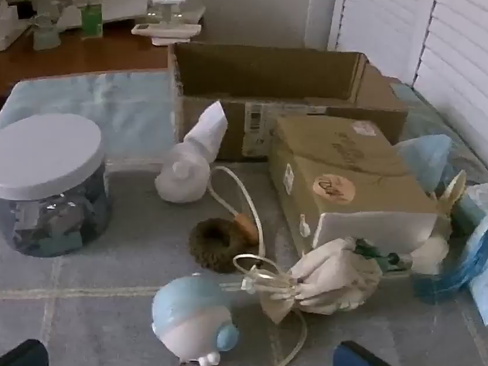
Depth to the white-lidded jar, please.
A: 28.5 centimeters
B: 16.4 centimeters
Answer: A
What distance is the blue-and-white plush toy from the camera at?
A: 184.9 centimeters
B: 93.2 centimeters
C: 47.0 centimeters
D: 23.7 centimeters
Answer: D
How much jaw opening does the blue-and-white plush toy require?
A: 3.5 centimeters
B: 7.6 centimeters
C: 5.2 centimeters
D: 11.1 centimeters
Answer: C
